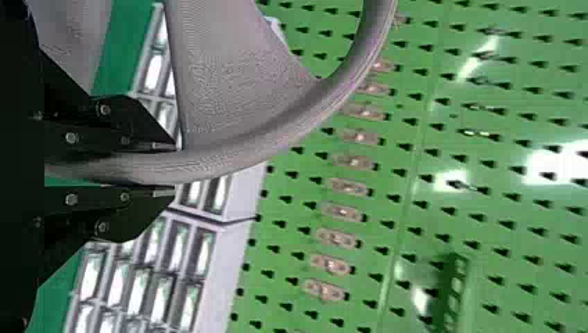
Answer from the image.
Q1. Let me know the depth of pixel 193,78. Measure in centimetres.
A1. 14.6 centimetres

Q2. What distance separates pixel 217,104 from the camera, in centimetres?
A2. 15.1 centimetres

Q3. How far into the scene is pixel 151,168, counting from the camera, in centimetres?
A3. 12.3 centimetres

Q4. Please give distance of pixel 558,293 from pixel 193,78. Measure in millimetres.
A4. 662 millimetres

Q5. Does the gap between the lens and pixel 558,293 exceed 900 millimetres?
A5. no

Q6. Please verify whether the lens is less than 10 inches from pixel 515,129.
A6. no

